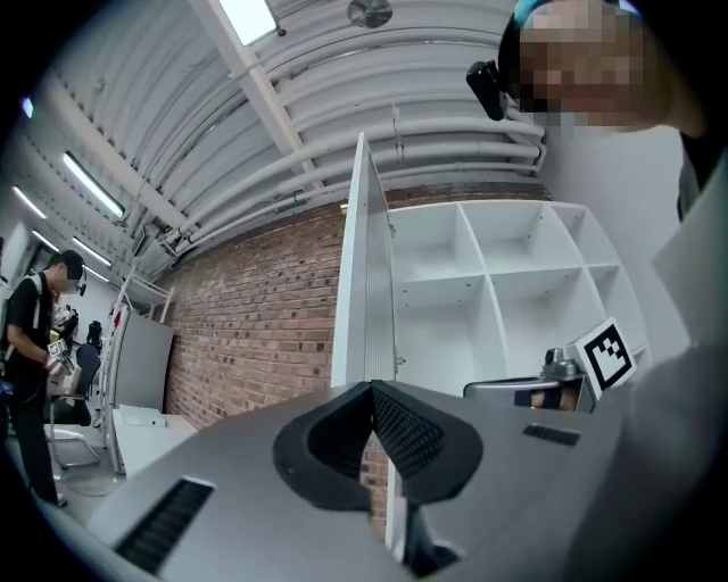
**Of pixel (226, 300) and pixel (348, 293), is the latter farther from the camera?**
No.

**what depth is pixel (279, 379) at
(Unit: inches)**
29.9 inches.

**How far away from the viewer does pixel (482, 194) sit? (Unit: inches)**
36.9 inches.

